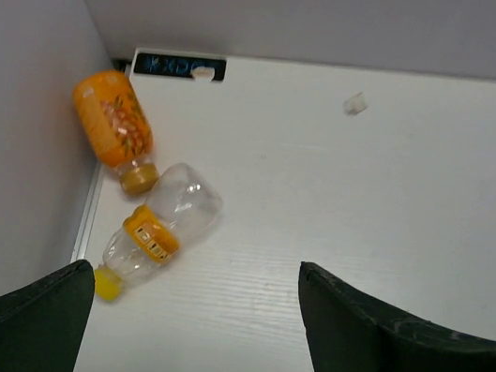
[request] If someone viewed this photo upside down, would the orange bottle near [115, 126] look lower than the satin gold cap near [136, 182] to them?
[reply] yes
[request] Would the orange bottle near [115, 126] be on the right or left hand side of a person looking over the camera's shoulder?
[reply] left
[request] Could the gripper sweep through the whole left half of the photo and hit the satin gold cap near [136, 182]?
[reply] yes
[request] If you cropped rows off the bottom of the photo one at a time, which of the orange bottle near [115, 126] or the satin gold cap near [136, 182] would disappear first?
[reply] the satin gold cap
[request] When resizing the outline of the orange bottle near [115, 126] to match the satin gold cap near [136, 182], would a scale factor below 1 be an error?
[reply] no
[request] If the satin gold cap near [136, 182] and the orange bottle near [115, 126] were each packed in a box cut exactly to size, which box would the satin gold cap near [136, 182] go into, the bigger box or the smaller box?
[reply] the smaller box
